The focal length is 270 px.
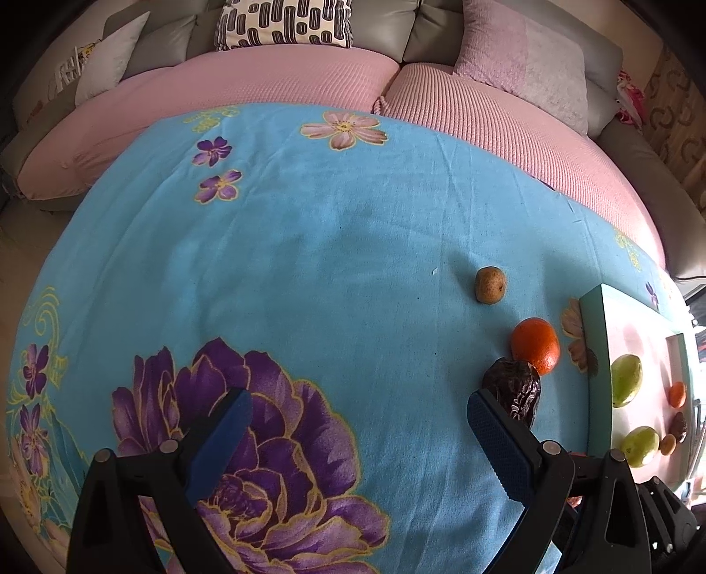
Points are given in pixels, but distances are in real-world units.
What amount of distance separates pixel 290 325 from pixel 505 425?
122mm

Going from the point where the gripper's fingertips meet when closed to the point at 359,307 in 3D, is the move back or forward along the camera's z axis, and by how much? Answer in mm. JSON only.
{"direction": "forward", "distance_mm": 33}

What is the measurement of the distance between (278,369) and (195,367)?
50mm

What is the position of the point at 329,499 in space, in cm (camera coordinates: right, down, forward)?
(-1.5, 9.8, 11.6)

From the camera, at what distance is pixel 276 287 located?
0.162 m

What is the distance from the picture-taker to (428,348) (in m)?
0.159

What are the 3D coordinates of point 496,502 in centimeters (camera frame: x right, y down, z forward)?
(8.6, 11.9, 12.1)

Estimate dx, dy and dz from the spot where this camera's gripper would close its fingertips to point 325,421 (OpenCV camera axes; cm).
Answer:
(-1.7, 2.3, 0.2)

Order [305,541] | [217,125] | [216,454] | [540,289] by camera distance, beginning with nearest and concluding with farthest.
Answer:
[216,454], [305,541], [540,289], [217,125]

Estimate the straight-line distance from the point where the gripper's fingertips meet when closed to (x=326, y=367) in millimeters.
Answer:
23

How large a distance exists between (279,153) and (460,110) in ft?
1.004

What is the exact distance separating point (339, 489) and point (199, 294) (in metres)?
0.142

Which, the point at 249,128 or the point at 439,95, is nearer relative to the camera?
the point at 249,128

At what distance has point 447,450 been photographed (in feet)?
0.439

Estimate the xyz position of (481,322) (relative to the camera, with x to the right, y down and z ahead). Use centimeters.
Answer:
(8.4, 0.8, 17.1)

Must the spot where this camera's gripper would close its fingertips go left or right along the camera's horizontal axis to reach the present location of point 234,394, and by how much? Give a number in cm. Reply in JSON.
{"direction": "left", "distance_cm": 4.9}

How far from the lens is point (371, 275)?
174mm

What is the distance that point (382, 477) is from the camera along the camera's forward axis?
0.408ft

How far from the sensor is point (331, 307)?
0.161m

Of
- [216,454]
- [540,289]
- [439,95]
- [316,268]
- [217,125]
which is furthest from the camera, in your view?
[439,95]

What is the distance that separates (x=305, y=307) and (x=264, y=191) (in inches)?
4.21

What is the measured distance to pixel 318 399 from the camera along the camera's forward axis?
0.452 ft

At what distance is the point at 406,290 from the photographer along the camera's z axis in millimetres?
173

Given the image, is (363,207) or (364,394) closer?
(364,394)

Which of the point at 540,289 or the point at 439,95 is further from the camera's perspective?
the point at 439,95

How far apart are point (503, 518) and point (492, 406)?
0.347 feet

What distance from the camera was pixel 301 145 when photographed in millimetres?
219
